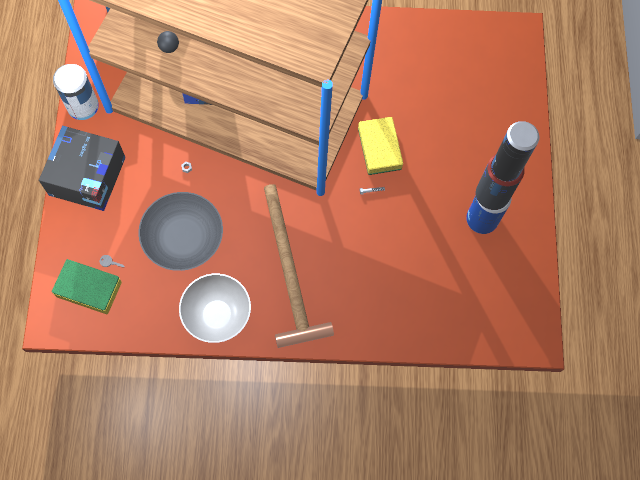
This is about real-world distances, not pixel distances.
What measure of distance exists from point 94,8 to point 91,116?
0.883 feet

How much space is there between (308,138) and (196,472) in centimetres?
107.3

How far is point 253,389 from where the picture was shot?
7.752ft

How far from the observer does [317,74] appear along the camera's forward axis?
1.413m

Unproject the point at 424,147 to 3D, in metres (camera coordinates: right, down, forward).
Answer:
(0.218, -0.193, 1.860)

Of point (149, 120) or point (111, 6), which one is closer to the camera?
point (111, 6)

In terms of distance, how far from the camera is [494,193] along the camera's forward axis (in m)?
1.611

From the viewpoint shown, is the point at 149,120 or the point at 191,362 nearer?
the point at 149,120

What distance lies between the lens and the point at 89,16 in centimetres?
194.8

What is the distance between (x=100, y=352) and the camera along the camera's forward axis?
170.3 cm

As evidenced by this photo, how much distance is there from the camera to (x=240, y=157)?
1824 millimetres

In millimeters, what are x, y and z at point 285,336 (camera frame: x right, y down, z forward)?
(-65, 183, 1689)

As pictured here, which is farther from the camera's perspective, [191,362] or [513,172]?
[191,362]

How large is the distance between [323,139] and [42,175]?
0.571 meters

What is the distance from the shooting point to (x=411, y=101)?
1896mm

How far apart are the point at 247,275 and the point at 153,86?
459 mm

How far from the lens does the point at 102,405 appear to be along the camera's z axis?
2.339 metres
